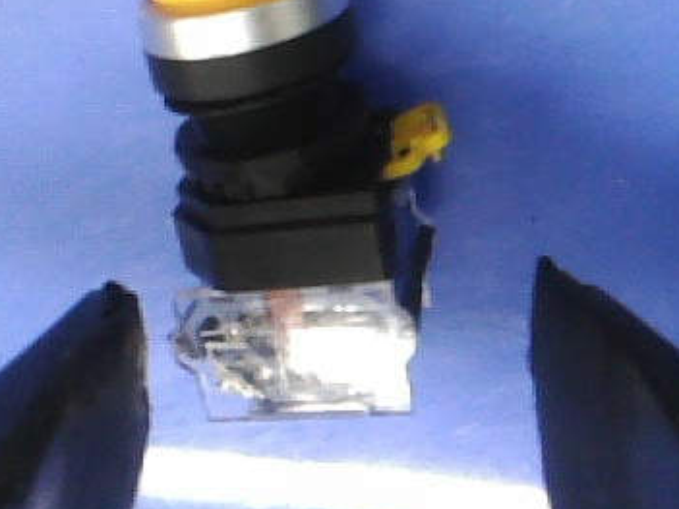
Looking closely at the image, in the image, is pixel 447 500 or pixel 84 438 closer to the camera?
pixel 84 438

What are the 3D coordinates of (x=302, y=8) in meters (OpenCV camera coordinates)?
(-0.004, -0.030, 0.113)

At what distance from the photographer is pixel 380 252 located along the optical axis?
12.8 centimetres

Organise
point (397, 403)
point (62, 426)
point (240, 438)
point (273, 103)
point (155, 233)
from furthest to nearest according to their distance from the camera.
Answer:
point (240, 438) → point (155, 233) → point (397, 403) → point (273, 103) → point (62, 426)

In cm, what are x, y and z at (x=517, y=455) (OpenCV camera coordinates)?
(3.3, 3.7, 18.3)

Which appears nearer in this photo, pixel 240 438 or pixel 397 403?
pixel 397 403

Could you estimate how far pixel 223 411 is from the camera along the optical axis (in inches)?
5.84

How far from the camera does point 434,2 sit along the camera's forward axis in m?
0.143

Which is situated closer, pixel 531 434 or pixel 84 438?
pixel 84 438

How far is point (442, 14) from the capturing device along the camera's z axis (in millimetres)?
144

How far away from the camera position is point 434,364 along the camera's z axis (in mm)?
177

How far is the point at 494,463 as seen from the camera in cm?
18.4

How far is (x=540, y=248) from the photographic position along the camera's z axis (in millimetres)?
161

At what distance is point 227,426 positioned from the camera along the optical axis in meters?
0.187

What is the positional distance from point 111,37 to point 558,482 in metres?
0.094

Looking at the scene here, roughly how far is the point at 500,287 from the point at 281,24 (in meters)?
0.073

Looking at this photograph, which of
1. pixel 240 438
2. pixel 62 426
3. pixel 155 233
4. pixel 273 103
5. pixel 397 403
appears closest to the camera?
pixel 62 426

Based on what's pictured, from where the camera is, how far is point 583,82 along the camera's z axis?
0.146 m

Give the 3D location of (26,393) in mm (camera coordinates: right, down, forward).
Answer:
(-30, 13, 92)

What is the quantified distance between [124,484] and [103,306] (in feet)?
0.069

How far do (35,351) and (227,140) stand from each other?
3.7 cm

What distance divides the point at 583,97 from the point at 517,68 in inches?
0.45
